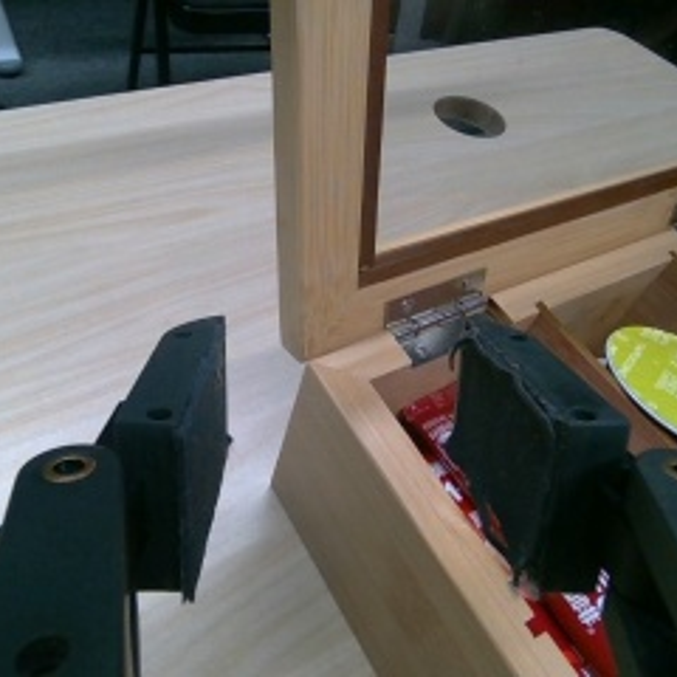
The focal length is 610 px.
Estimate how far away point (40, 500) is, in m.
0.064
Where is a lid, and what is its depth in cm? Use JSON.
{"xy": [523, 159], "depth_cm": 38.4}
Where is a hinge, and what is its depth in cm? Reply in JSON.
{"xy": [427, 314], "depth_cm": 18.1}
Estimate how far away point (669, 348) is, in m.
0.192
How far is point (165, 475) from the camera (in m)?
0.075
